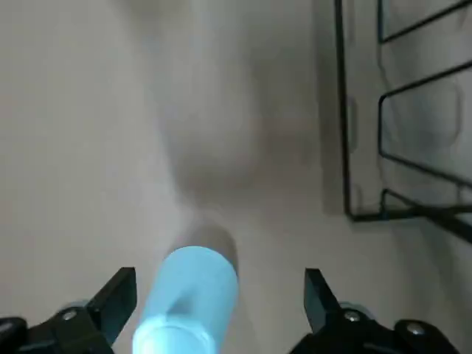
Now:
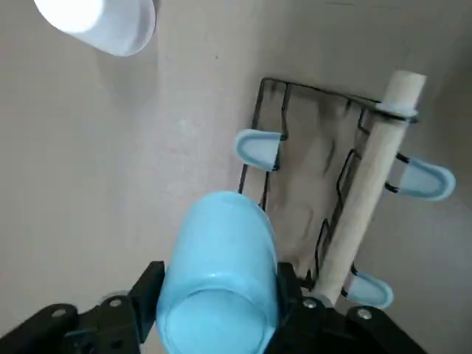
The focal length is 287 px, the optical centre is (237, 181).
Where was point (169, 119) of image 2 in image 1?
[213, 27]
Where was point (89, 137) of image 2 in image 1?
[110, 95]
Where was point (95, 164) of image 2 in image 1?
[127, 132]
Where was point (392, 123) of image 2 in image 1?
moved
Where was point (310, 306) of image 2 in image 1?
on the gripper
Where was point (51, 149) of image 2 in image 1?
[64, 131]
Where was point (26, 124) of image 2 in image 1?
[24, 107]
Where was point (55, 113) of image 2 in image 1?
[58, 76]
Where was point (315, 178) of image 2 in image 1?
[444, 40]
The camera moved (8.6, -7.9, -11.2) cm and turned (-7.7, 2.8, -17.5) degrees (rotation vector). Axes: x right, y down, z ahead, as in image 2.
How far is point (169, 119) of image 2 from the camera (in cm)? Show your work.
Same point in image 1: (213, 27)
Lens distortion: small
With the camera's turn undone = (213, 27) rotated by (7.7, -2.8, 17.5) degrees = (254, -29)
Disparity in y = -29 - 119 = -148 px
Pixels from centre = -29 - 181 = -210 px
Depth = (focal length * move down - pixels from centre * move ahead) / disparity = (287 * (-7.9) - (-210) * (-11.2)) / (-148) = (-2267.3 - 2352) / (-148) = -4619.3 / (-148) = 31.2 cm
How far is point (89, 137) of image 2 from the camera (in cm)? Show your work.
Same point in image 1: (110, 95)
Lens distortion: small
With the camera's turn undone = (110, 95) rotated by (7.7, -2.8, 17.5) degrees = (125, 9)
Disparity in y = 9 - 137 = -128 px
Pixels from centre = 9 - 181 = -172 px
Depth = (focal length * move down - pixels from centre * move ahead) / disparity = (287 * (-7.9) - (-172) * (-11.2)) / (-128) = (-2267.3 - 1926.4) / (-128) = -4193.7 / (-128) = 32.8 cm
